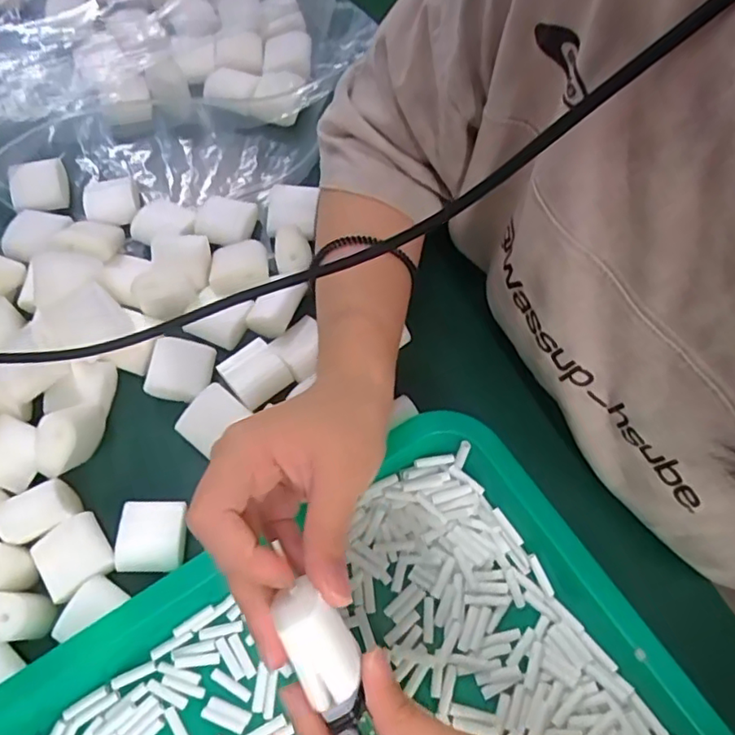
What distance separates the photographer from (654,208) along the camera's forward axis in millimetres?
232

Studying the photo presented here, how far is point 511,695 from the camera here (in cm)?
29.2

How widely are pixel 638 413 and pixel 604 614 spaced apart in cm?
10.0

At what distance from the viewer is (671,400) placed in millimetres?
268

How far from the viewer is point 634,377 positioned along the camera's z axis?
277 mm

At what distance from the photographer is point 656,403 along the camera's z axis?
0.27 metres

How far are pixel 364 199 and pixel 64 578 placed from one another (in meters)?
0.26

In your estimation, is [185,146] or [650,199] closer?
[650,199]

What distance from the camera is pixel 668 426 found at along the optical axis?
0.901 ft

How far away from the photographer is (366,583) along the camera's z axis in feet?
1.01

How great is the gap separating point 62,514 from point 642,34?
33.3 centimetres

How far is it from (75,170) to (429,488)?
344 millimetres

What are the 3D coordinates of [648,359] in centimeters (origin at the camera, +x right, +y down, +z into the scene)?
(12.6, -0.3, 26.8)

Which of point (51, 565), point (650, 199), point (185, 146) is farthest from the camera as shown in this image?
point (185, 146)

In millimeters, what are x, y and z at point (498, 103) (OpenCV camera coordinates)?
(58, -117, 265)

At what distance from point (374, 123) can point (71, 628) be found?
315 millimetres

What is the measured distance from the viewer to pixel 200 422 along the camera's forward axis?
334 mm

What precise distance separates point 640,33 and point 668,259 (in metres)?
0.08

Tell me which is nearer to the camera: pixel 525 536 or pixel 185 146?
pixel 525 536

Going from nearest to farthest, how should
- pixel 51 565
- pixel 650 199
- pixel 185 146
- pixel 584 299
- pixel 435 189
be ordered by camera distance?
1. pixel 650 199
2. pixel 584 299
3. pixel 51 565
4. pixel 435 189
5. pixel 185 146

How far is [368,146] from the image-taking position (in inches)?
13.00

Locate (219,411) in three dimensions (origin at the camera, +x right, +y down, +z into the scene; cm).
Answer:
(-8.6, 2.6, 33.6)

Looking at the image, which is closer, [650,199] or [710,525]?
[650,199]
